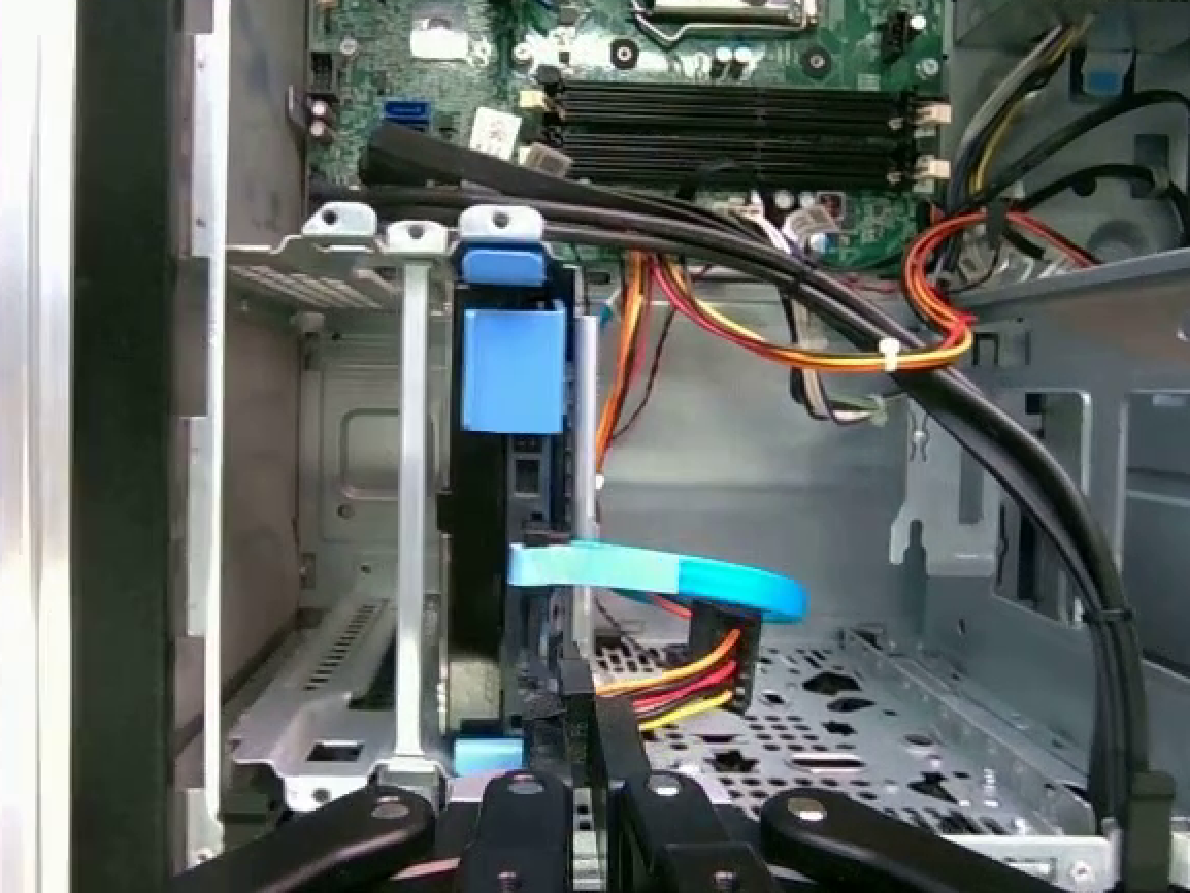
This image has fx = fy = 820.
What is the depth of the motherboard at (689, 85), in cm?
31.8
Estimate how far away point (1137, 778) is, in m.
0.170
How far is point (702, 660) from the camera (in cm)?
18.8
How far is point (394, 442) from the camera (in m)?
0.330
